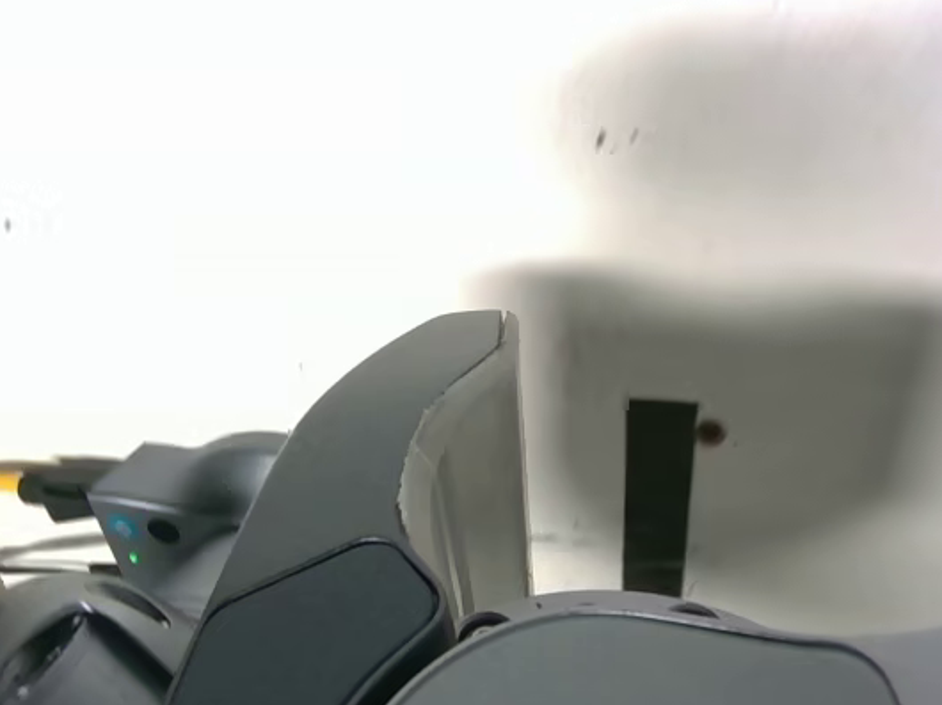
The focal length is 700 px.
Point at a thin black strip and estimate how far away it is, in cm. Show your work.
Position in the image: (660, 427)
Opposite edges: (626, 494), (688, 499)
Size in the image = sqrt((688 - 626)^2 + (499 - 494)^2) = 62 px
Real size: about 1.9 cm
Depth = focal length * real size / size in the image = 700 * 1.9 / 62 = 21.5 cm
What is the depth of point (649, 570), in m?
0.229
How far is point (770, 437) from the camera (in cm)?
19.4
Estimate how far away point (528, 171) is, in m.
0.171
